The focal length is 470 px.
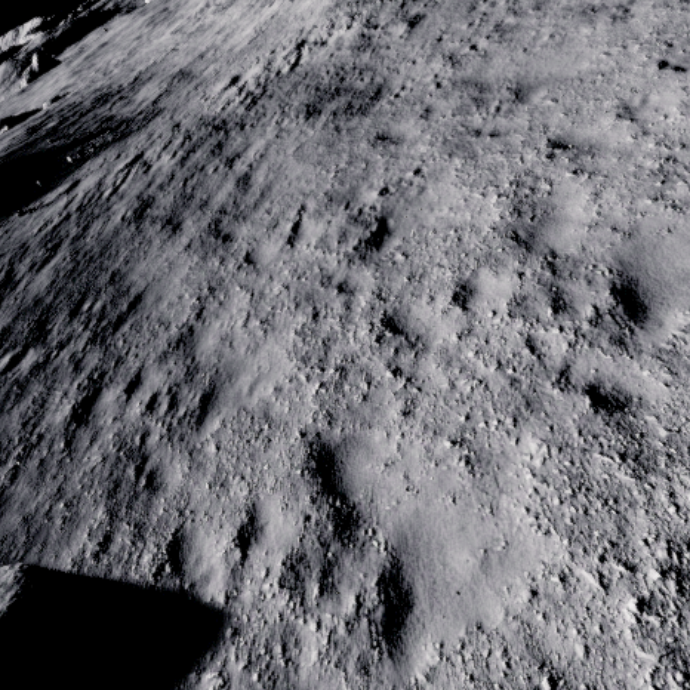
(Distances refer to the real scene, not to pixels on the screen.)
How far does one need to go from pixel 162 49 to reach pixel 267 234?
40.5 metres

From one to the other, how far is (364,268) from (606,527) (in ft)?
16.5

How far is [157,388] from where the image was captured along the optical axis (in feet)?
26.2

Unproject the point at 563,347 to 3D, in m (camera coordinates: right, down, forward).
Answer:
(2.42, 0.03, 5.42)

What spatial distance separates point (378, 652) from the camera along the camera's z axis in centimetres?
420

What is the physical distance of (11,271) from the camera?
14.4 meters

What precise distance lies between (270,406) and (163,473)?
72.1 inches

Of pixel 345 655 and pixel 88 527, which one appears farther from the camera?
pixel 88 527

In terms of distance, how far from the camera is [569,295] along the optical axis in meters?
5.85

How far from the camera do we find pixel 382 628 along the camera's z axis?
14.1ft

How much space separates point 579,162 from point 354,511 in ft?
19.9

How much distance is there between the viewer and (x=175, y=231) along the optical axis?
38.7ft

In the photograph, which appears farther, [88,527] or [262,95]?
[262,95]

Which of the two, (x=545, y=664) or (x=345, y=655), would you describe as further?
(x=345, y=655)

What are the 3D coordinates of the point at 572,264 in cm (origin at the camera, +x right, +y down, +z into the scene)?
(284, -100, 613)

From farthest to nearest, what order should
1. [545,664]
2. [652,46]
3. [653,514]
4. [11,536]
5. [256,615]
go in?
[652,46]
[11,536]
[256,615]
[653,514]
[545,664]

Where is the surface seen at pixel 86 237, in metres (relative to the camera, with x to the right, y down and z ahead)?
(-7.79, -3.21, 13.93)

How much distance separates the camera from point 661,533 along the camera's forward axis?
3948 mm

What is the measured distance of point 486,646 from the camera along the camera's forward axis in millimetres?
3917

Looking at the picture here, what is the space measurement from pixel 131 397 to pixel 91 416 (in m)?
0.82

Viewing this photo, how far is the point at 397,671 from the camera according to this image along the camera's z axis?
13.3 ft

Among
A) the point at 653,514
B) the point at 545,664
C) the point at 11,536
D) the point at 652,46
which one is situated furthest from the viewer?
the point at 652,46

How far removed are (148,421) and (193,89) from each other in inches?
781
